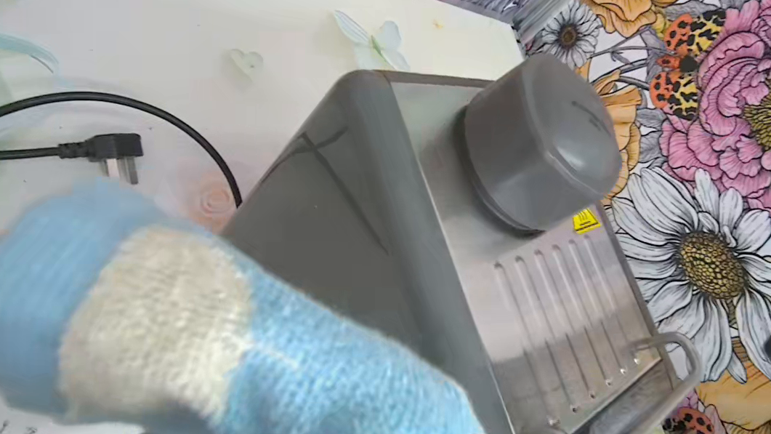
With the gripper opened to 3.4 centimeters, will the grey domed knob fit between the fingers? No
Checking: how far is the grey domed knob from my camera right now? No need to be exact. Around 21 centimeters
